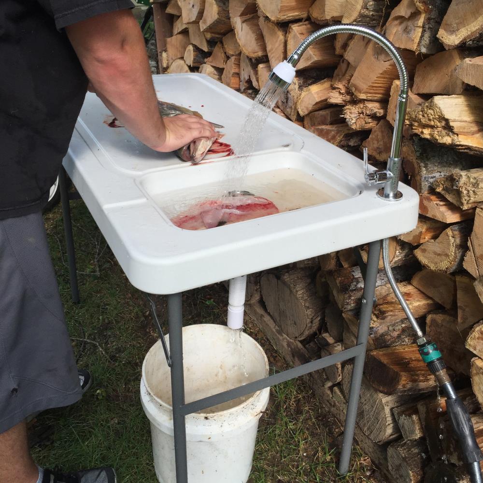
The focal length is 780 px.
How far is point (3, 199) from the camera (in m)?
1.84
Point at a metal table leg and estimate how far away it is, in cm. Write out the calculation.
Position in the image: (362, 356)
Opposite edges: (342, 474), (375, 242)
Apparent size = √((375 - 342)² + (474 - 242)²) = 234 px
True size ≈ 66.4 cm
Distance = focal length × true size / apparent size = 780 × 66.4 / 234 = 221.3 cm
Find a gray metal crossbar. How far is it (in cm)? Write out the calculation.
Position in the image: (271, 380)
Opposite edges: (181, 412), (365, 348)
Apparent size = √((365 - 181)² + (412 - 348)²) = 195 px
True size ≈ 51.6 cm
Distance = focal length × true size / apparent size = 780 × 51.6 / 195 = 206.4 cm
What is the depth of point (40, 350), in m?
2.03
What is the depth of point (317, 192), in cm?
212.3
